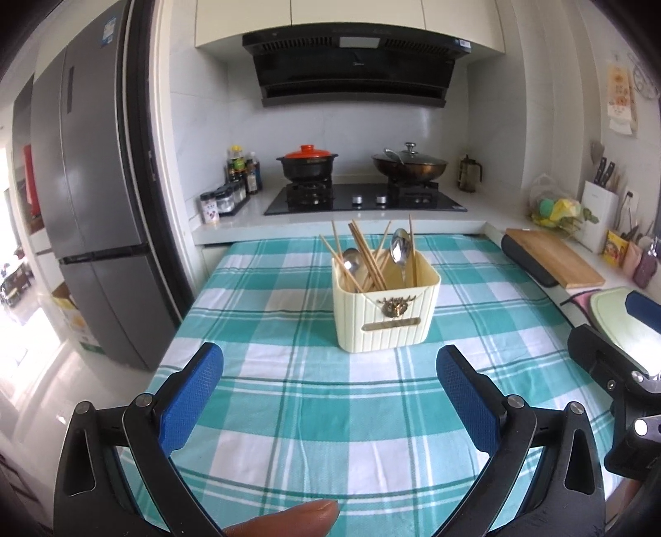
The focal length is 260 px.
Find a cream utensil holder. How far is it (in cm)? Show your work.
Pixel: (395, 317)
Edge pixels: (333, 307), (437, 297)
Span in the image = sqrt((437 - 333)**2 + (307 - 297)**2) = 104 px
Physical span ~ 16.0 cm
Distance from the camera = focal length * physical span / span in the image = 260 * 16.0 / 104 = 40.0 cm
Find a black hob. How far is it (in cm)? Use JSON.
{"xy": [320, 196], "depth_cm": 96.7}
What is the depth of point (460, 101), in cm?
100.7
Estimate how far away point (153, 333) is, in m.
0.970
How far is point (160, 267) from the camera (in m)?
0.782
